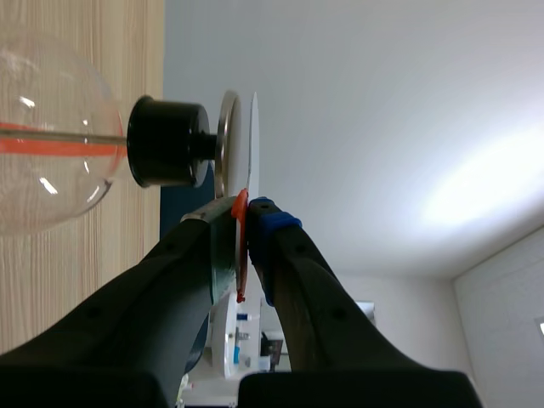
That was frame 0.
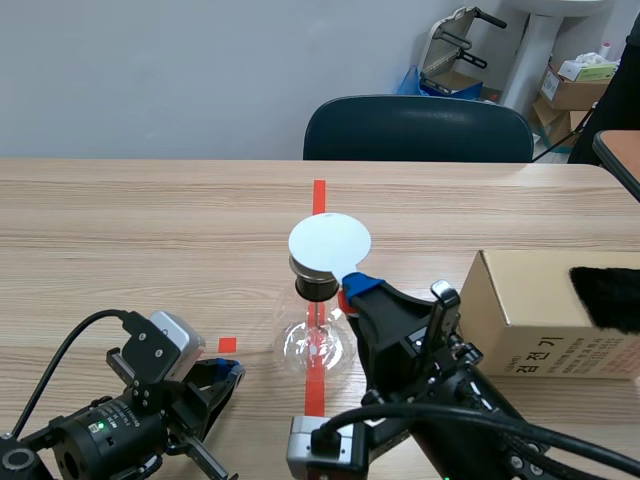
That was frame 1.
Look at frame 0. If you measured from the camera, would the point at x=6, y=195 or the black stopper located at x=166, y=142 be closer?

black stopper located at x=166, y=142

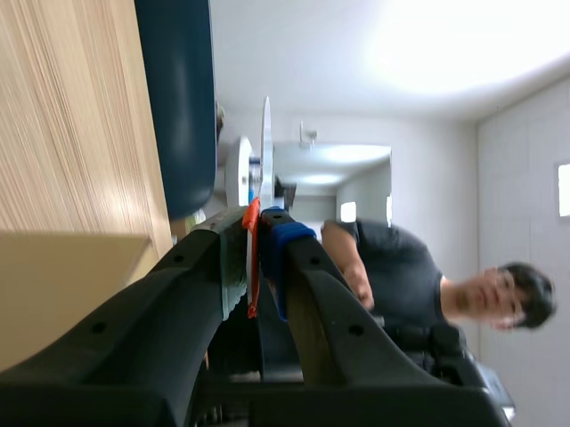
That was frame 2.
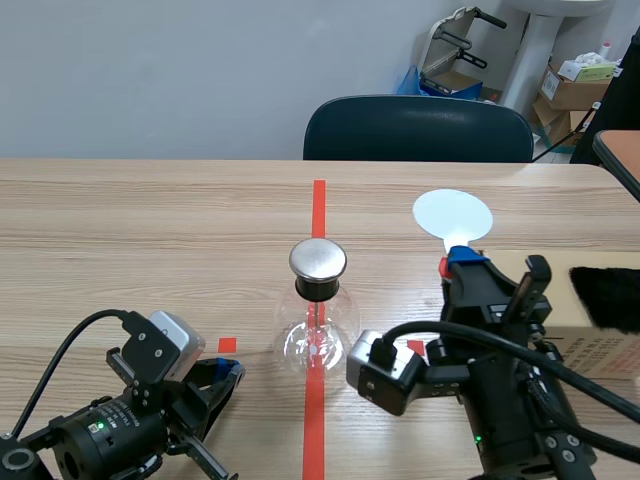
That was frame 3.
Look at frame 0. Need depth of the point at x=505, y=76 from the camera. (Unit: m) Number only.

1.130

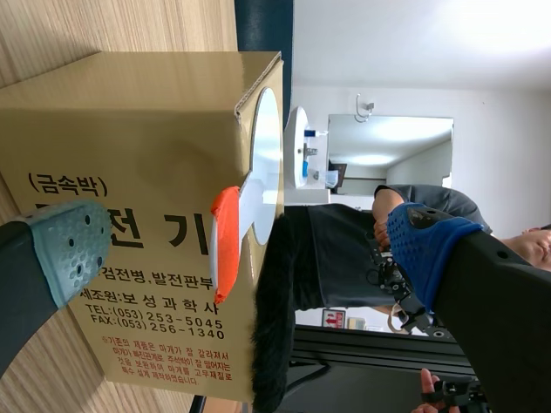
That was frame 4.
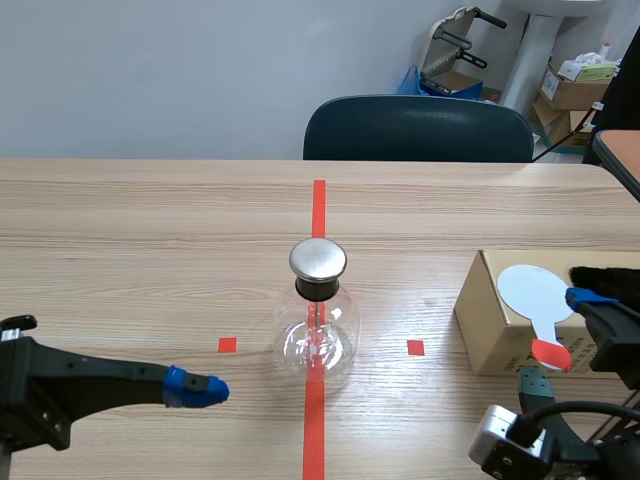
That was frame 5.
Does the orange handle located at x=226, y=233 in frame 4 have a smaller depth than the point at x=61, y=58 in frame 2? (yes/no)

yes

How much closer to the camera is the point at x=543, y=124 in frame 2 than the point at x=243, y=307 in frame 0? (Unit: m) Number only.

0.490

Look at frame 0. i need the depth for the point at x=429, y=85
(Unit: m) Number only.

1.171

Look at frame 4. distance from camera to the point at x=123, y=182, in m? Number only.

0.120

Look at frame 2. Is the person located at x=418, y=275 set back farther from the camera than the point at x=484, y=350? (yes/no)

no

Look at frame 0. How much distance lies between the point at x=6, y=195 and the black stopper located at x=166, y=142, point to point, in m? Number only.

0.157

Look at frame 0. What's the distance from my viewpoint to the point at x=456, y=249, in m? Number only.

2.313

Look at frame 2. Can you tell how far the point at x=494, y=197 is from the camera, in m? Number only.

2.526

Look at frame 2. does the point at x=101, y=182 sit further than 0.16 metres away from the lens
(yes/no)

yes

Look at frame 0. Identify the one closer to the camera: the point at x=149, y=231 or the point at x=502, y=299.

point at x=149, y=231

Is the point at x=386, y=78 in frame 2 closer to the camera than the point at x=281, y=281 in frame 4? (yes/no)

no

